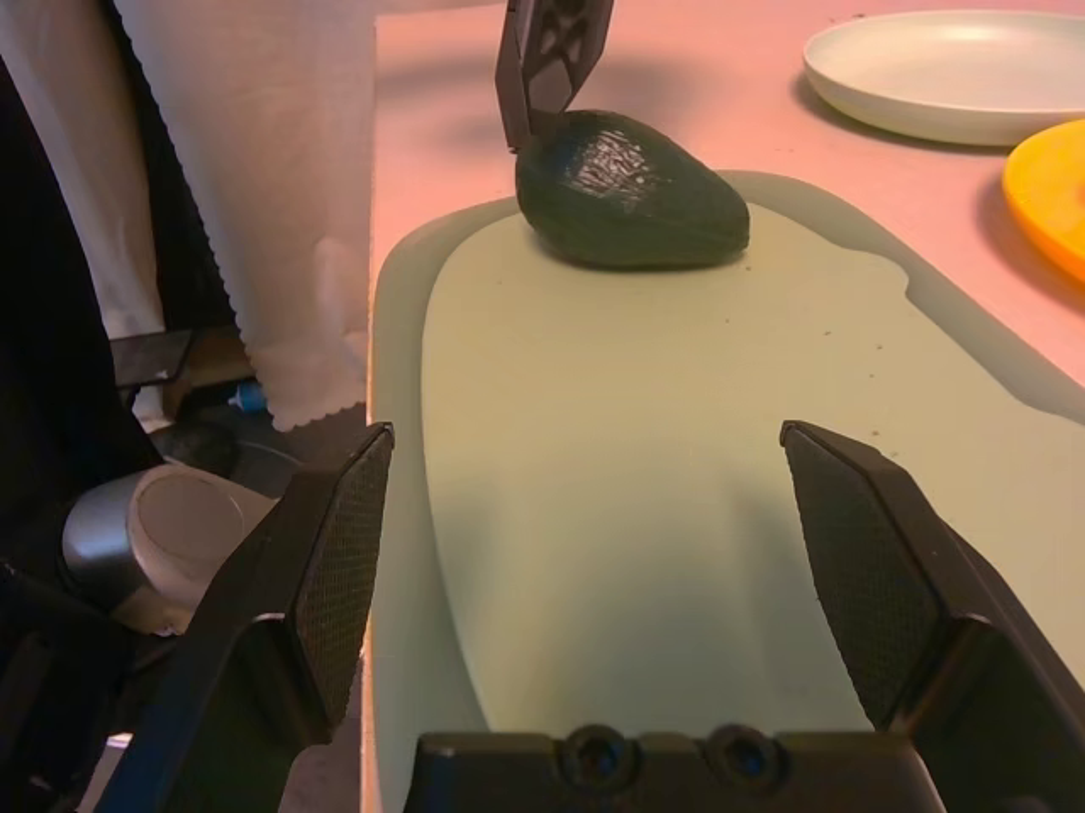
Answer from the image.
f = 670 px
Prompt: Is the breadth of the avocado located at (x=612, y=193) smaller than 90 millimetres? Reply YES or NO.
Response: YES

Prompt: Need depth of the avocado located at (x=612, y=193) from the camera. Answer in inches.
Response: 9.0

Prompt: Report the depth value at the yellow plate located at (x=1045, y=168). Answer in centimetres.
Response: 26.1

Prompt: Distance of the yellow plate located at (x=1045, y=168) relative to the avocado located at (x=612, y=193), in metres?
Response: 0.180

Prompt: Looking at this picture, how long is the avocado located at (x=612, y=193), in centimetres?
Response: 7.8

